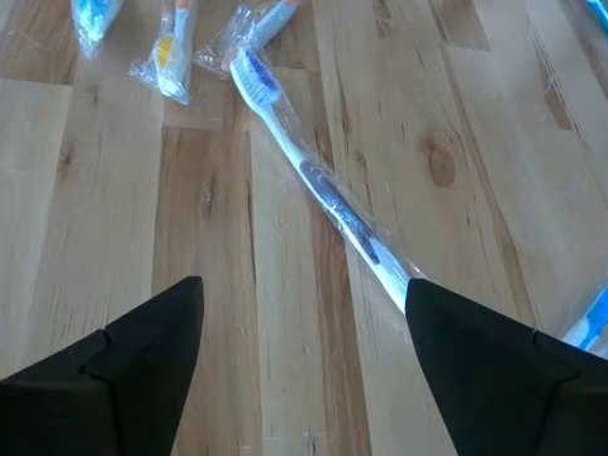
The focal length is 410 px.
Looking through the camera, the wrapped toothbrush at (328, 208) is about 20 cm away.
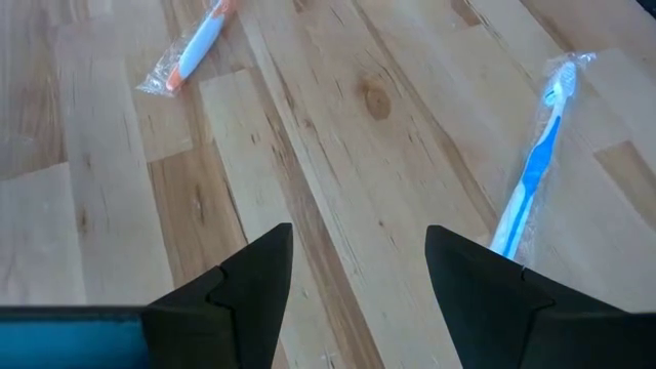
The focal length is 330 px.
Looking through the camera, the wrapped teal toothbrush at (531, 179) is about 20 cm away.
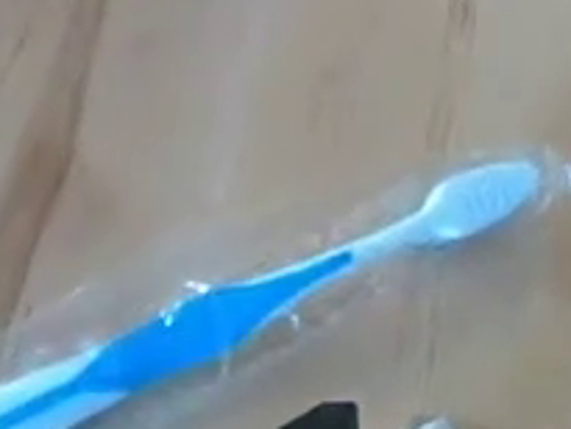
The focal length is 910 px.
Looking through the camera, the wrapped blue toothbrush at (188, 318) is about 19 cm away.
